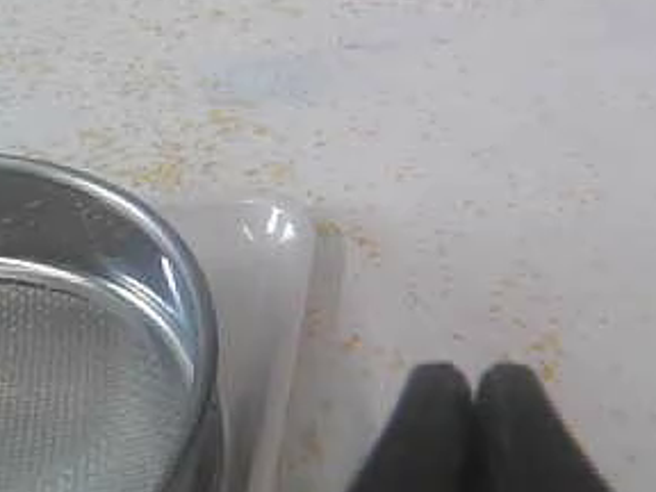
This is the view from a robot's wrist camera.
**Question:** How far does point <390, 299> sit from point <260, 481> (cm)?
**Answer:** Approx. 7.6 cm.

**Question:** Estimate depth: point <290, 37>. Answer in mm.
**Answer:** Approx. 506 mm.

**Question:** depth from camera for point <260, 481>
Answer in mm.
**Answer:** Approx. 319 mm.

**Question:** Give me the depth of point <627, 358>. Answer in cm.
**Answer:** Approx. 32.7 cm.

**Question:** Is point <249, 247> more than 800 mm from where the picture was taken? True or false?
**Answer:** False.

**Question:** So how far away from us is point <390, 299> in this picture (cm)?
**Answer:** Approx. 36.5 cm.

